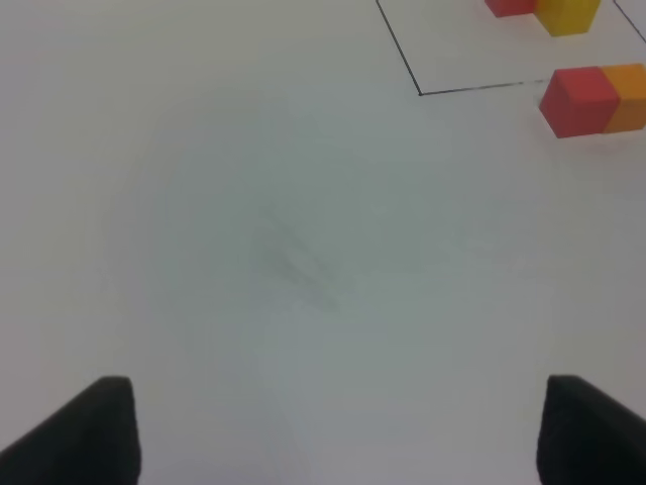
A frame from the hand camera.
Question: The spot at column 377, row 235 from the spot at column 164, row 27, distance?
(A) 116.8 cm
(B) 68.2 cm
(C) 23.3 cm
(D) 39.8 cm
Answer: (C)

Question: need distance the spot at column 476, row 384 to the spot at column 379, row 209
(A) 16.7 cm
(B) 11.4 cm
Answer: (B)

Question: As seen in the photo, which lies farther from the camera: the spot at column 368, row 151 or the spot at column 164, row 27?
(A) the spot at column 368, row 151
(B) the spot at column 164, row 27
Answer: (B)

